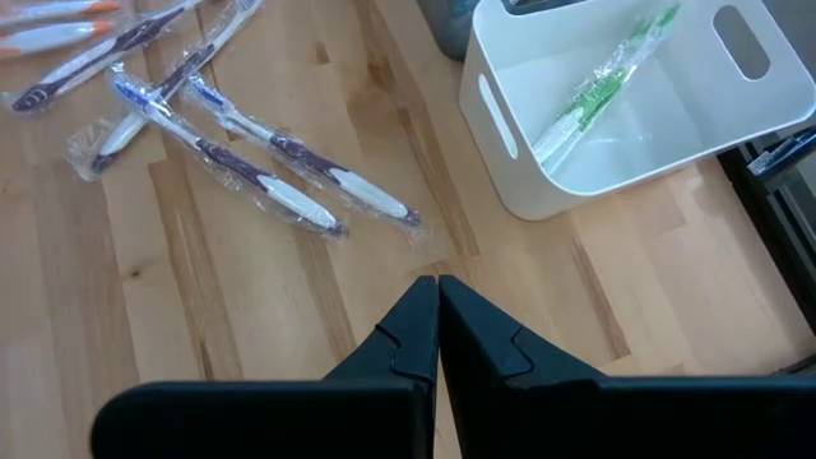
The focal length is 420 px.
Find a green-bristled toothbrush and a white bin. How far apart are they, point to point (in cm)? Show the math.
Green-bristled toothbrush: pixel (599, 91), depth ≈ 30.3 cm
White bin: pixel (690, 109), depth ≈ 32.7 cm
Offset across the image ≈ 8.4 cm
Depth offset = 32.7 − 30.3 = 2.4 cm
Distance = √(offset across the image² + depth offset²) = √(8.4² + 2.4²) = 8.7 cm
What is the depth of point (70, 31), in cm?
29.7
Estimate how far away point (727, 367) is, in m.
0.286
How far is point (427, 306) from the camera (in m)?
0.084
